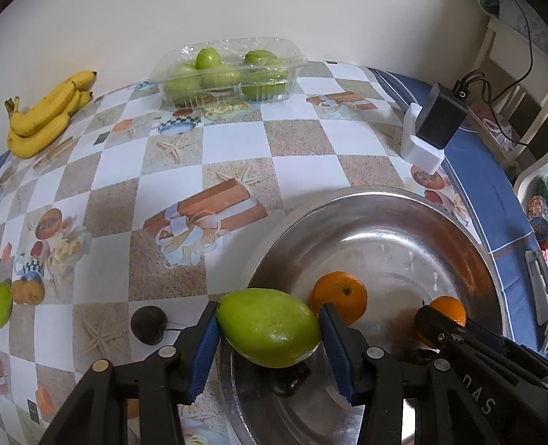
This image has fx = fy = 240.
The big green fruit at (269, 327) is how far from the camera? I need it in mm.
92
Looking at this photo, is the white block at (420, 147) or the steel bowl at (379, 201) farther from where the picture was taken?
white block
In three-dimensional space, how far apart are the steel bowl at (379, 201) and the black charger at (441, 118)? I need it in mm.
132
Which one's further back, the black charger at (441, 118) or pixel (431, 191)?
pixel (431, 191)
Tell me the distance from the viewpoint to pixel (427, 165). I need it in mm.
226
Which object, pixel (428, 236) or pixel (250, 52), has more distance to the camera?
pixel (250, 52)
